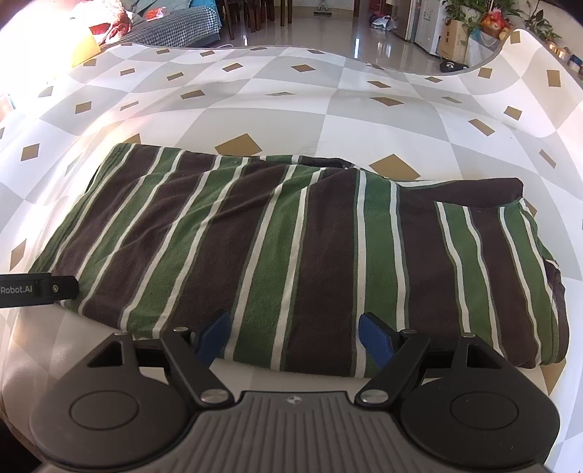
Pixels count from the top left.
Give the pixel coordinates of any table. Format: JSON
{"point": [309, 116]}

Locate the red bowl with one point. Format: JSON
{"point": null}

